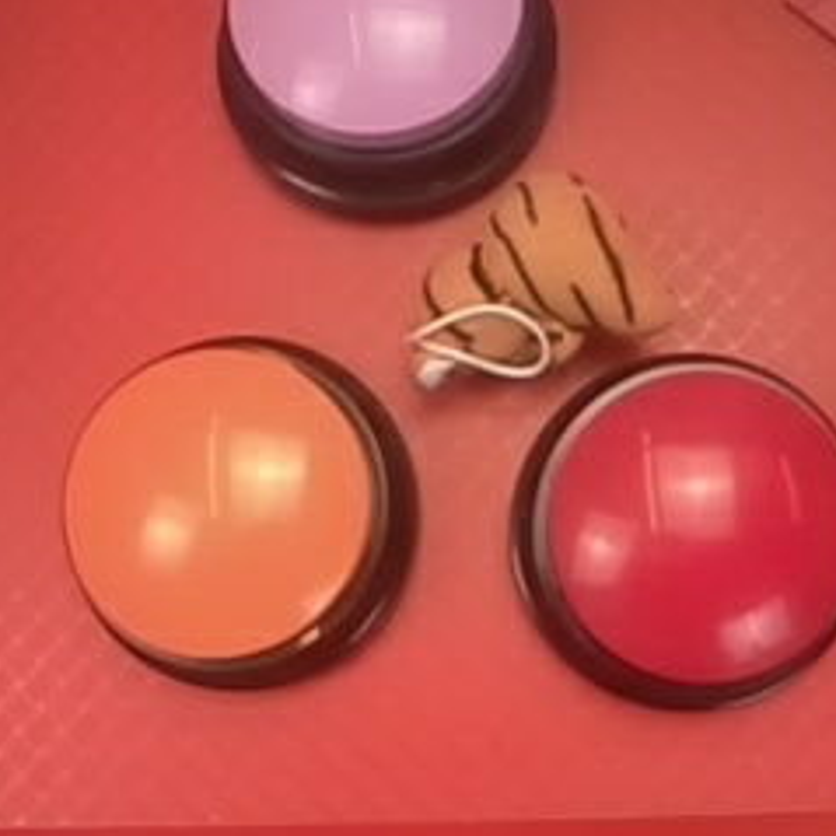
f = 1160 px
Does nudging the red button seen at (697, 519) toward the left edge of the picture mean closing in on the plush tiger sideways? Yes.
Sweeping your eyes across the image from right to left, which do you reach first, the plush tiger or the red button seen at (697, 519)? The red button.
If a horizontal line swept down the image from its top edge, which would it touch first, the glossy orange domed button seen at (225, 505) or the plush tiger? The plush tiger.
After turning the image 90 degrees counterclockwise, is the pink button seen at (383, 12) below or above the glossy orange domed button seen at (225, 505)? Above.
Which is horizontally closer to the left edge of the image, the pink button seen at (383, 12) or the glossy orange domed button seen at (225, 505)? The glossy orange domed button.
